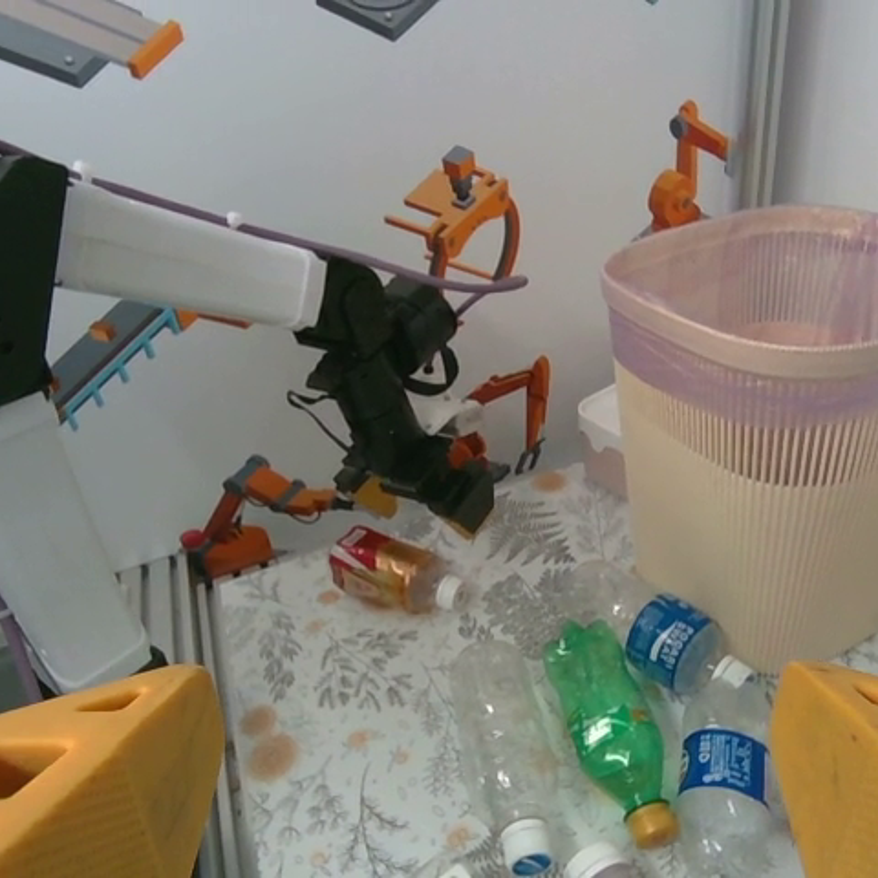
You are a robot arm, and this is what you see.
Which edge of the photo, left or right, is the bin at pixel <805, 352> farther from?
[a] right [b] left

[b]

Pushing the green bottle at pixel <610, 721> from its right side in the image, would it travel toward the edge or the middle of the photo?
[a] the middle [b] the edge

[a]

